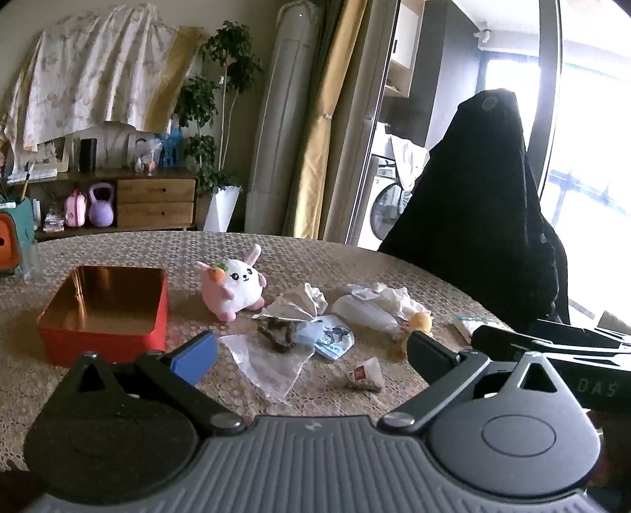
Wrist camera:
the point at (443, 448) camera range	0.04 m
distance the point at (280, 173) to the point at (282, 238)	1.12 m
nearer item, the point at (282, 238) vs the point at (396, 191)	The point at (282, 238)
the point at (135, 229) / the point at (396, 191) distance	1.87 m
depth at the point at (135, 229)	1.58 m
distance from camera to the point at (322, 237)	2.03 m
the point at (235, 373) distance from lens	0.37 m
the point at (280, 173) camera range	1.89 m
